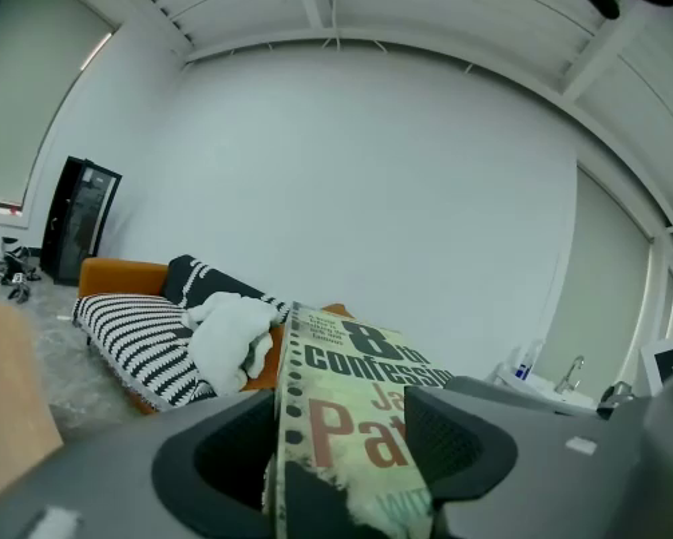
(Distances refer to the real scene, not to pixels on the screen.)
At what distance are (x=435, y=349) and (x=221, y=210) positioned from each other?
1529mm

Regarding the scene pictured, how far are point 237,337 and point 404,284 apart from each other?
0.778 meters

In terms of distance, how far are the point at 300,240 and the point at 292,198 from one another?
0.258 metres

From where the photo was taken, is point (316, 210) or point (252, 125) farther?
point (252, 125)

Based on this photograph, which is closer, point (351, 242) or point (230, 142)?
point (351, 242)

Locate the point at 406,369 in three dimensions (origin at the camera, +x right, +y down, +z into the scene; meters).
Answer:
(0.051, 0.073, 0.132)

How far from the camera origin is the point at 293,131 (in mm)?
1194

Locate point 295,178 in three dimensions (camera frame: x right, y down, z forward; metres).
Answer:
(-0.245, -0.541, 1.150)

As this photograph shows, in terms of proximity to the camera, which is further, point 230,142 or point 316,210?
point 230,142

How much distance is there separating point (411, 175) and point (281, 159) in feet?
2.559

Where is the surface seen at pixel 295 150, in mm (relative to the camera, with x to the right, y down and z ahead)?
(-259, -746, 1174)

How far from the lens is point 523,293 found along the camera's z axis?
84.3cm

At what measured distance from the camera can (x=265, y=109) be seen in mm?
1270

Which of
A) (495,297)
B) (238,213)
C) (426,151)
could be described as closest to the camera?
(495,297)

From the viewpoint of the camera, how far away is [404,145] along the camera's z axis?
1.047 meters

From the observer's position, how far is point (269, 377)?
592 mm

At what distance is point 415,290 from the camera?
0.960m

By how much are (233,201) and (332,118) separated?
82.3 centimetres

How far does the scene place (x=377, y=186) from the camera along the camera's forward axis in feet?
3.449

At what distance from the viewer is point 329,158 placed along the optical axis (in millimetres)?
1122

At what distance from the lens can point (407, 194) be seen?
101.7 cm

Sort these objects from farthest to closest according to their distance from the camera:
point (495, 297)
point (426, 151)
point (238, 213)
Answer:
point (238, 213), point (426, 151), point (495, 297)

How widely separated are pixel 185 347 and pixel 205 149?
4.896ft
